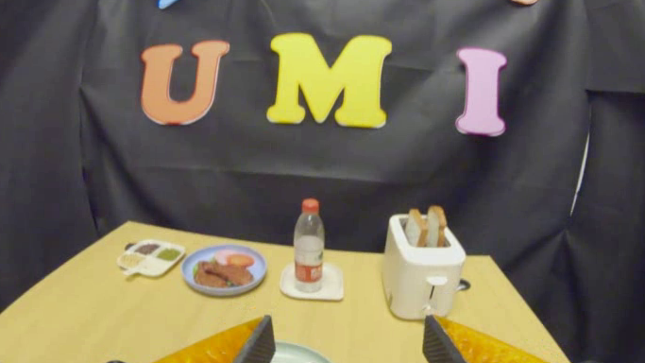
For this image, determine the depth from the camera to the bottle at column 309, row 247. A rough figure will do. 59 cm
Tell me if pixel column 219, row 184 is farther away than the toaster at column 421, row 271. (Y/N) Y
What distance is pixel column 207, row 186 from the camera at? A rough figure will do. 94 cm
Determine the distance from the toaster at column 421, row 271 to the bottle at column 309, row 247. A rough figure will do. 22 cm
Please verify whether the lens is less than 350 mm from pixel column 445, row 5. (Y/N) N
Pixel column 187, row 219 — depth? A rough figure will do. 97 cm
